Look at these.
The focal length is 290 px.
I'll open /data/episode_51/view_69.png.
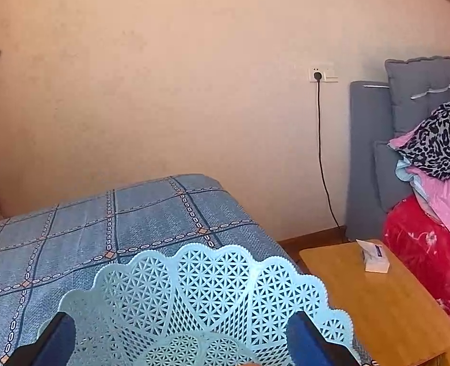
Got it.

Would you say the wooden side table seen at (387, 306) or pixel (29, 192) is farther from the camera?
pixel (29, 192)
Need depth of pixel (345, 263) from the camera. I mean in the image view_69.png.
979 mm
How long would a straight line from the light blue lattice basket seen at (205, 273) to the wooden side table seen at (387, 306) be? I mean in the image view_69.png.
791 mm
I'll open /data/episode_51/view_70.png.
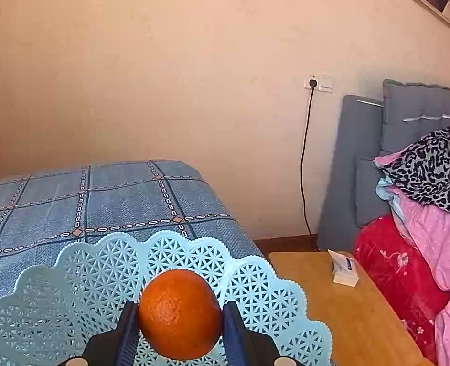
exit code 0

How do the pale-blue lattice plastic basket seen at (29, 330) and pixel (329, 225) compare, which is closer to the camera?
the pale-blue lattice plastic basket seen at (29, 330)
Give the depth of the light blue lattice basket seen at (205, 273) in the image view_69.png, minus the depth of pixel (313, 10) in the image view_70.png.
-908 mm
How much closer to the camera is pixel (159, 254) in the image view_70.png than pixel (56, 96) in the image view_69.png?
757 mm
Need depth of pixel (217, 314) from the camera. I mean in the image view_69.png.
243 mm
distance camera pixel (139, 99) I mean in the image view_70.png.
1098 mm
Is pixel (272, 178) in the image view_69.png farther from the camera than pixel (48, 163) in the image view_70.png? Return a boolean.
true
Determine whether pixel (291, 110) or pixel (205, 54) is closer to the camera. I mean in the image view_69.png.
pixel (205, 54)
